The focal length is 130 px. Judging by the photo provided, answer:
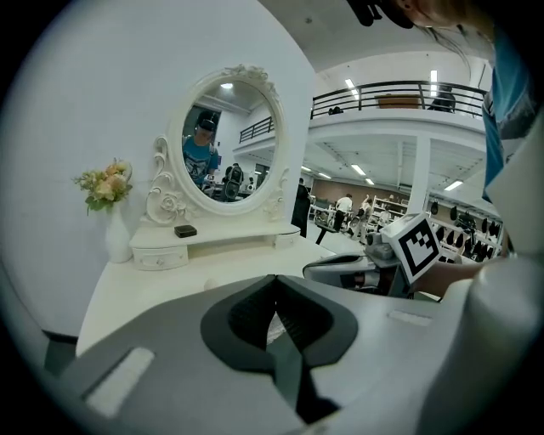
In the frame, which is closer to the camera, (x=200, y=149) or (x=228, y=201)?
(x=200, y=149)

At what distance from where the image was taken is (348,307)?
51 millimetres

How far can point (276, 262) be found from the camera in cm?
51.8

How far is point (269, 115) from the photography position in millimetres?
564

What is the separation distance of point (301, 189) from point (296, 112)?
1.016 metres

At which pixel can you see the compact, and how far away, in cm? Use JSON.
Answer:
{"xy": [185, 229], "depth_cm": 39.5}

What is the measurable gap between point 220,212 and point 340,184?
5294 millimetres

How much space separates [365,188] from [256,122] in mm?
5449

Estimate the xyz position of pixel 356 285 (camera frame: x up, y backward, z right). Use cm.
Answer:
(-9.3, -14.2, 11.1)

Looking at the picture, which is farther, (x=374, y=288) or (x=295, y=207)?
(x=295, y=207)

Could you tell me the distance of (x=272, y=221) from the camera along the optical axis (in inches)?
29.09

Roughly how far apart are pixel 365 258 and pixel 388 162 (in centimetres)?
445.9

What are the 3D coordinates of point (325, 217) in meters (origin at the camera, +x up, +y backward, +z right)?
(-0.025, -4.932, 2.104)

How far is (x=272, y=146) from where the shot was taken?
2.109ft

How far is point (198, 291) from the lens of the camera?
0.956ft

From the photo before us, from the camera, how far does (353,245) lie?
136.92 inches

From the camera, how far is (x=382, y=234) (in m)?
0.162

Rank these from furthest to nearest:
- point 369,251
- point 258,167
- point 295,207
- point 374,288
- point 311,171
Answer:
1. point 311,171
2. point 295,207
3. point 258,167
4. point 369,251
5. point 374,288
